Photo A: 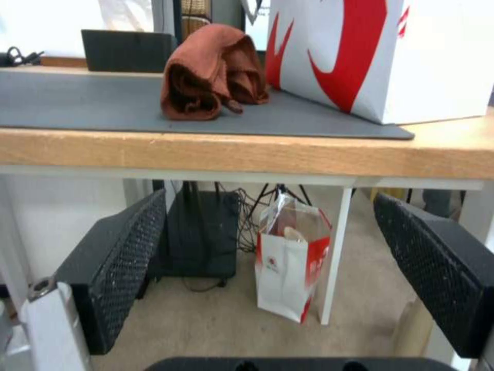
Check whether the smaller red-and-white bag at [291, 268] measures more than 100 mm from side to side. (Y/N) Y.
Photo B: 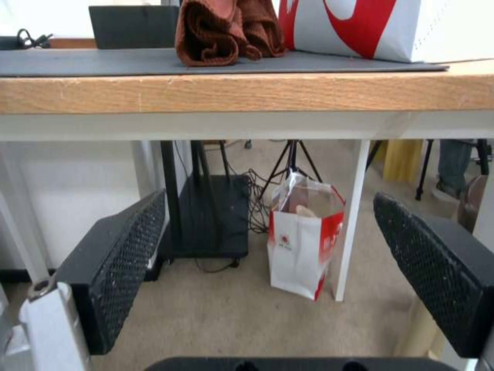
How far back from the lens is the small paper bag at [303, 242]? Approx. 995 mm.
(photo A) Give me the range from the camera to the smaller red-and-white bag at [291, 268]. Approx. 1007 mm.
